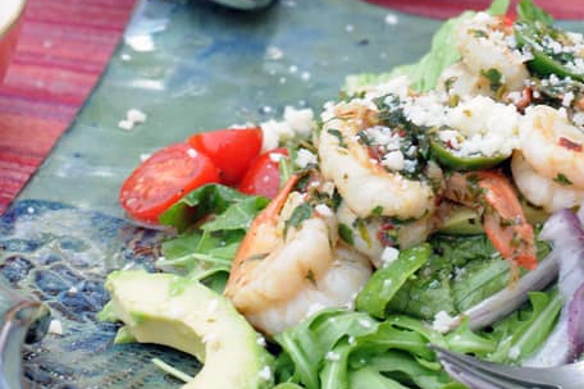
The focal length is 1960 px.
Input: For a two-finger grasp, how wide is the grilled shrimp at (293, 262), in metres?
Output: 0.043 metres.
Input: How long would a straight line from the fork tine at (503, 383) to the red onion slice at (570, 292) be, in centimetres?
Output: 4.3 centimetres.
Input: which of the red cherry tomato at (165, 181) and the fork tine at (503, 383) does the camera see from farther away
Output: The red cherry tomato.
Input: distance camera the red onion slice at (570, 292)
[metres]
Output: 0.579 metres.
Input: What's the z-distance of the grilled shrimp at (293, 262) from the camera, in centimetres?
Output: 58.4 centimetres.
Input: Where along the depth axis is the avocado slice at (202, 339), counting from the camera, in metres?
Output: 0.572 metres.
